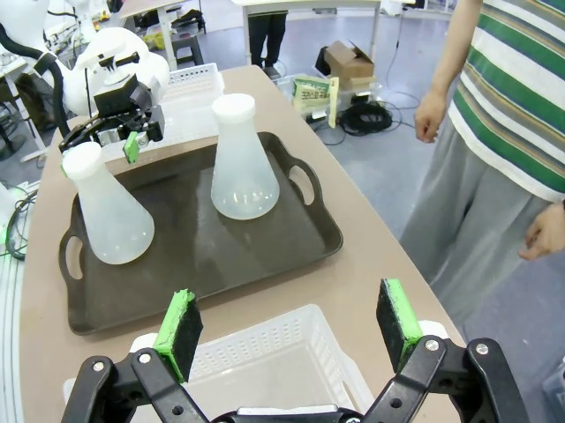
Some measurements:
> Give me the range from the camera to the point at 27,91.
That's 194.2 cm.
> Give me the range from the camera to the point at 237,148.
That's 39.1 cm.
> Give me the range from the camera to the point at 343,389.
That's 28.3 cm.
